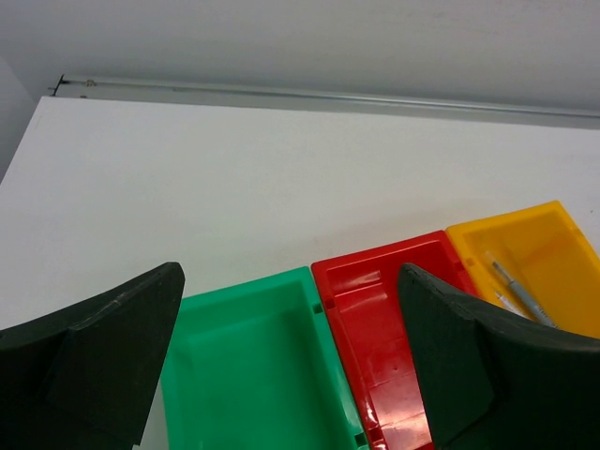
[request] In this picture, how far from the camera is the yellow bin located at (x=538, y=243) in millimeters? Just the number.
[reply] 347
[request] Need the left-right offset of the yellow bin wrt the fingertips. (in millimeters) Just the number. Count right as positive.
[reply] 232
